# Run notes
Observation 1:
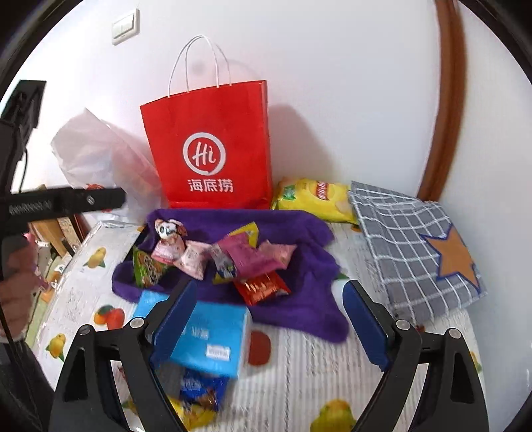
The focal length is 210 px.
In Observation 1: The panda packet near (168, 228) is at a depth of 32.3 cm.
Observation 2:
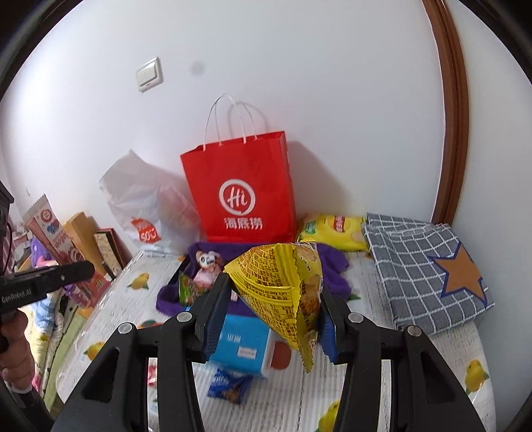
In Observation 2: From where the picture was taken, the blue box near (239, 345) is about 25.0 cm away.
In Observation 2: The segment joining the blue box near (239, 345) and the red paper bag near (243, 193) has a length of 29.4 cm.
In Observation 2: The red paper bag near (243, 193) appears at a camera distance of 42.5 cm.
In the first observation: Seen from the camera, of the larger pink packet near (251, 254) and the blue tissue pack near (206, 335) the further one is the larger pink packet.
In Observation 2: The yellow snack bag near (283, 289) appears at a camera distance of 8.4 cm.
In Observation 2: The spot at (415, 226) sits 45.7 cm from the camera.
